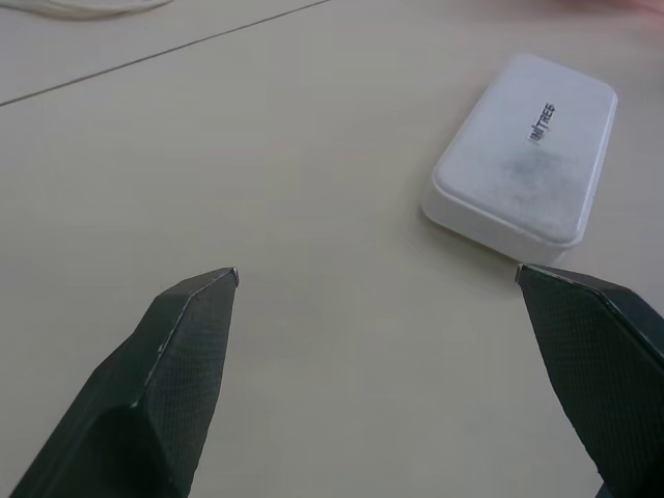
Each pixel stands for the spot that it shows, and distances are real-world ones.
How long would a straight line from the spot at pixel (143, 332) to the spot at pixel (568, 163) be? Round it.
Roughly 0.23 m
Is the spot at pixel (143, 332) at less than 0.1 m from the camera?
Yes
How far does the spot at pixel (197, 338) sit from the spot at pixel (200, 451)? Round it.
Roughly 0.02 m
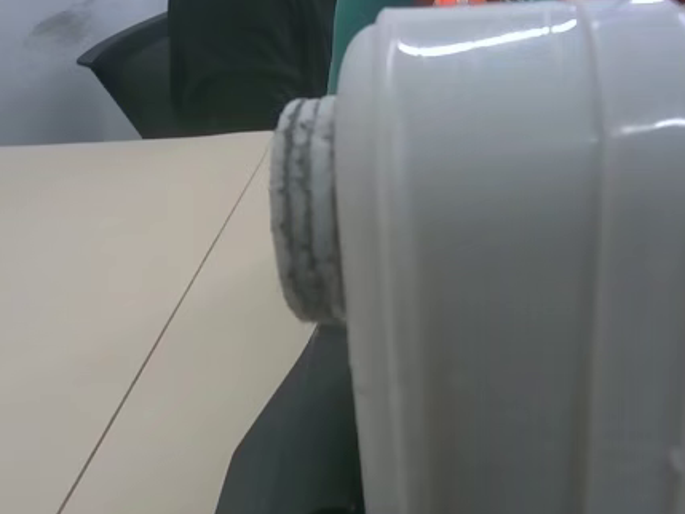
How long would a straight line from the spot at pixel (128, 80) to the spot at pixel (313, 375) be? Round it.
Roughly 0.83 m
Is the spot at pixel (126, 348) at less than 0.2 m from the camera?
No
How far does the spot at pixel (126, 348) sit from the spot at pixel (160, 407)? Round it.
Roughly 0.06 m
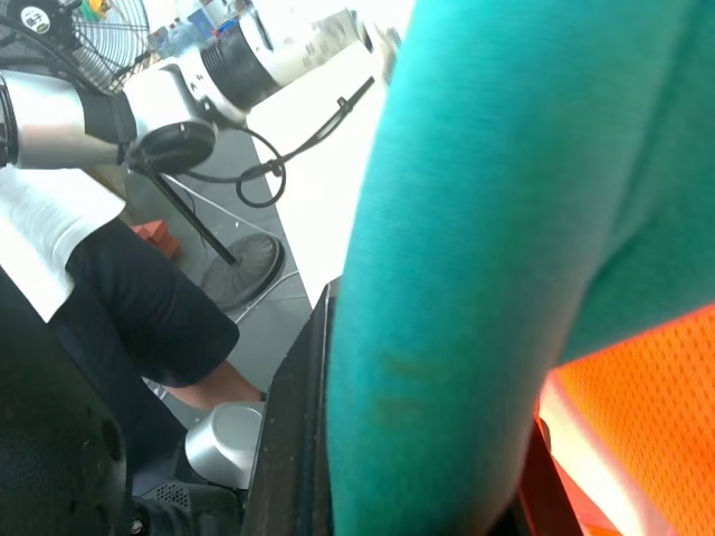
How long would a straight line from the spot at pixel (441, 392) to the spot at pixel (194, 139) be? Round it.
Roughly 0.32 m
Is the spot at pixel (469, 414) at less than 0.043 m from the camera?
No
How far does the spot at pixel (299, 197) sit from the spot at pixel (460, 292)? Round it.
Roughly 0.42 m
